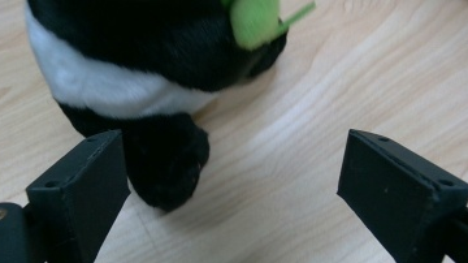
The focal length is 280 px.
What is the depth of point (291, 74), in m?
0.210
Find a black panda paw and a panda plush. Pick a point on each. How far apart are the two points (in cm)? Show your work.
Black panda paw: pixel (165, 145), depth ~ 13.5 cm
Panda plush: pixel (139, 59), depth ~ 10.3 cm
Difference in the image plane ~ 3.1 cm
Depth difference = 13.5 - 10.3 = 3.2 cm
Distance = sqrt(difference in the image plane**2 + depth difference**2) = sqrt(3.1**2 + 3.2**2) = 4.5 cm
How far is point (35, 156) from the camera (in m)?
0.182
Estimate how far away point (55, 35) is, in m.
0.102
